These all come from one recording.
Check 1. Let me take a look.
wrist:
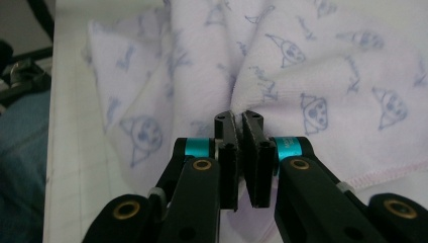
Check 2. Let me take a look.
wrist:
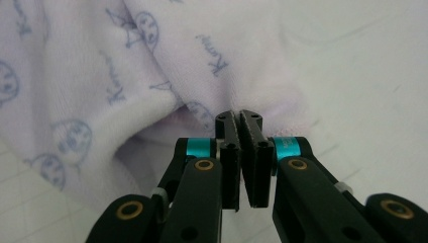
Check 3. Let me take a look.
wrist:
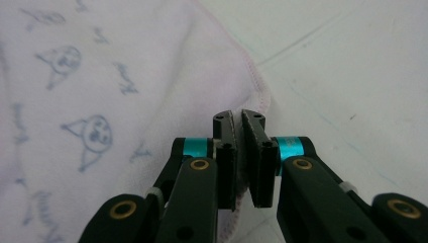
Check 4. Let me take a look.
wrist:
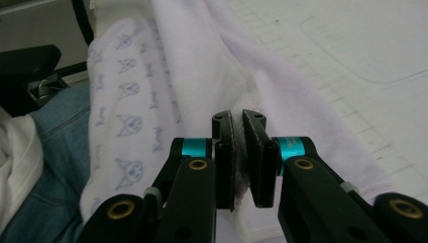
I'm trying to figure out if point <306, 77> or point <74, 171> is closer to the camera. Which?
Point <306, 77>.
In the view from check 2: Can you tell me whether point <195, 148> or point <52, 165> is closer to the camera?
Point <195, 148>.
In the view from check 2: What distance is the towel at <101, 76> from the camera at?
11.5 centimetres.
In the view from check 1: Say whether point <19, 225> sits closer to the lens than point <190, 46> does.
No.
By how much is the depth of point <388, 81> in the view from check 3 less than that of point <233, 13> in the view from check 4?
21.2 centimetres.
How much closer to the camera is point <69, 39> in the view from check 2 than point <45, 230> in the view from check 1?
4.7 centimetres.
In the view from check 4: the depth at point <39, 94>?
103.6 centimetres.
